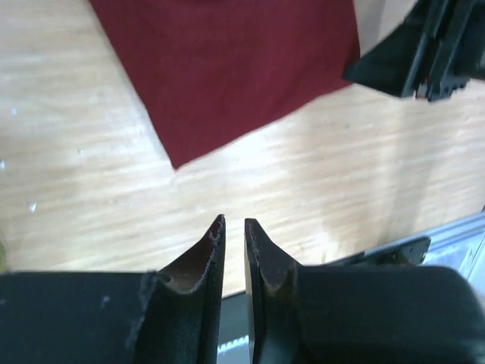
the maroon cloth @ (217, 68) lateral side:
Left.
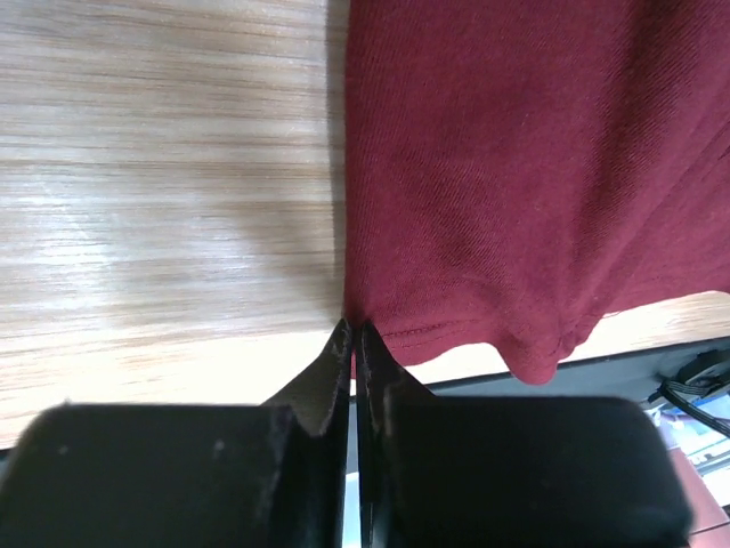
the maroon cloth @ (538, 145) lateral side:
Right.
